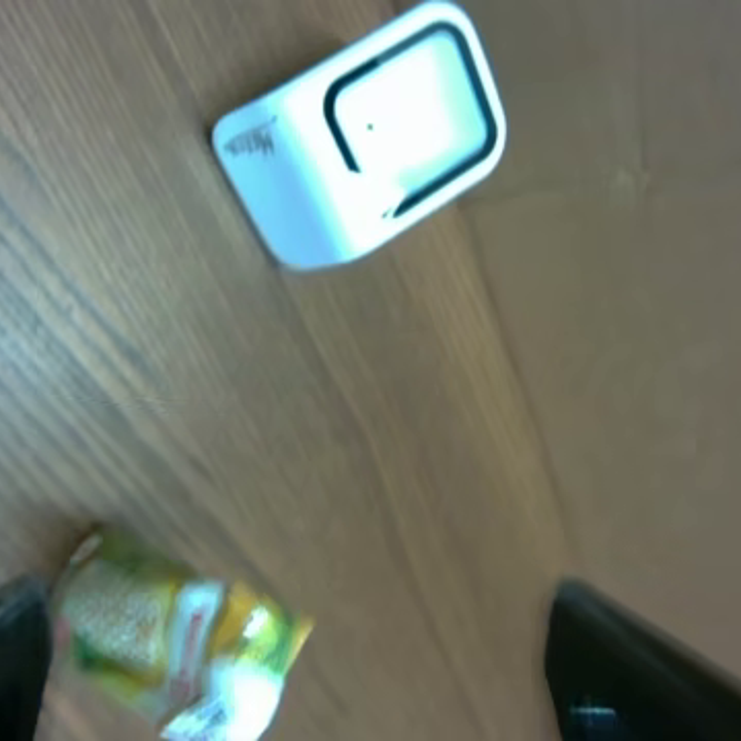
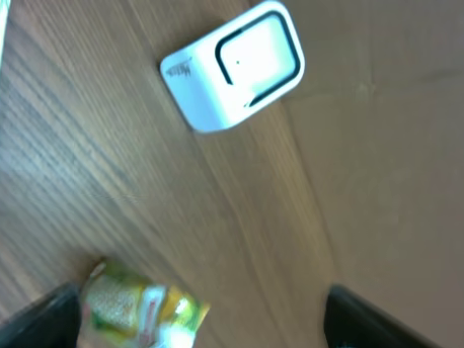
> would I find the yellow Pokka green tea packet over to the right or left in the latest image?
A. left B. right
A. left
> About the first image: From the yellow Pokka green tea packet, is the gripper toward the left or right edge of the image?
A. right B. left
A. right
